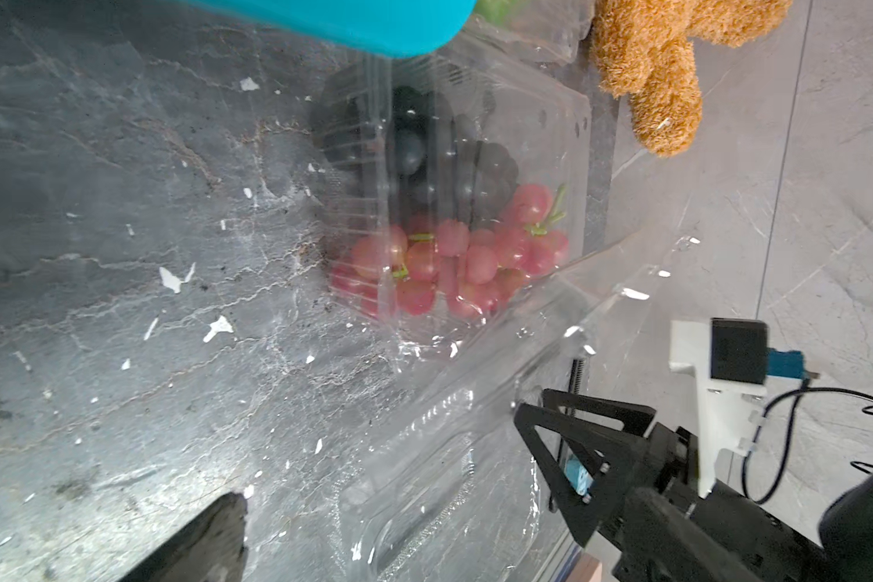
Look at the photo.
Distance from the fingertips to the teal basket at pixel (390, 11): 0.102 metres.
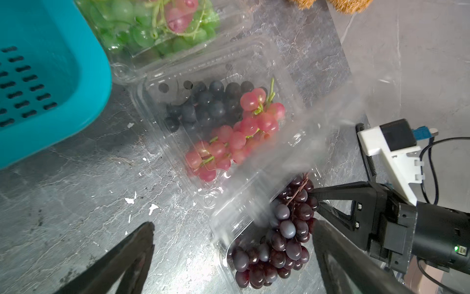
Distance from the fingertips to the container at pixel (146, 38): 0.174 metres.
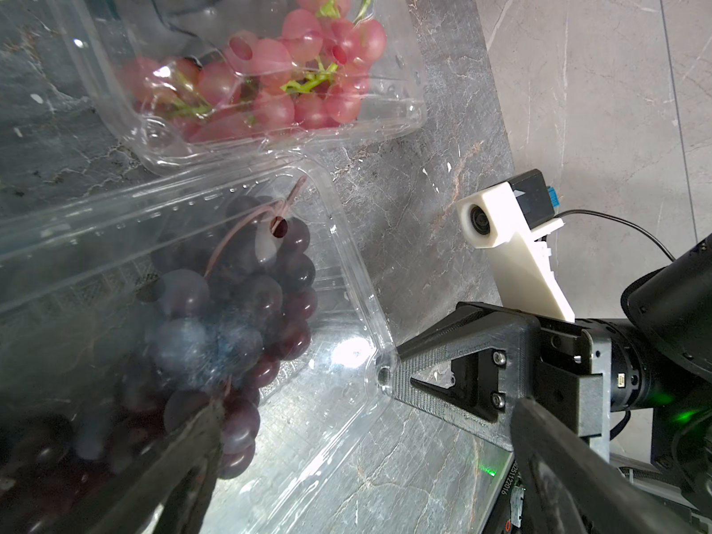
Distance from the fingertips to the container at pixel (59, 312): 0.132 metres.
